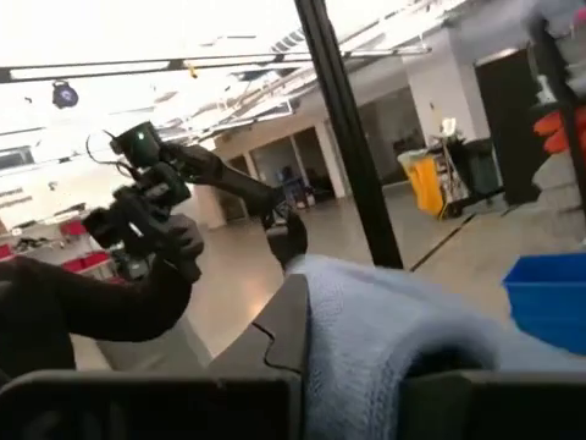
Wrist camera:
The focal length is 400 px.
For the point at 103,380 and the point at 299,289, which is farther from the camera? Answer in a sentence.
Of the two, the point at 103,380 and the point at 299,289, the farther is the point at 299,289.
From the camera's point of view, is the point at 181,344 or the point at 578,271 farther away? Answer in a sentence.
Of the point at 578,271 and the point at 181,344, the more distant from the viewpoint is the point at 578,271.
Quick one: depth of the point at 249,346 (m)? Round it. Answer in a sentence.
The point at 249,346 lies at roughly 0.06 m from the camera.
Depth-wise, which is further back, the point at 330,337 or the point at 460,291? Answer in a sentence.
Between the point at 330,337 and the point at 460,291, the greater distance from the camera belongs to the point at 460,291.
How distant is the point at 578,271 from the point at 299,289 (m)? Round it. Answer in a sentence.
Going straight from the point at 299,289 to the point at 578,271 covers 2.68 m.
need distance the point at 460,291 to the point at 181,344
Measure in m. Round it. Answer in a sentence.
A string stretched from the point at 460,291 to the point at 181,344 would measure 2.40 m.
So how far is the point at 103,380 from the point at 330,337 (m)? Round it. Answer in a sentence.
The Euclidean distance from the point at 103,380 to the point at 330,337 measures 0.05 m.
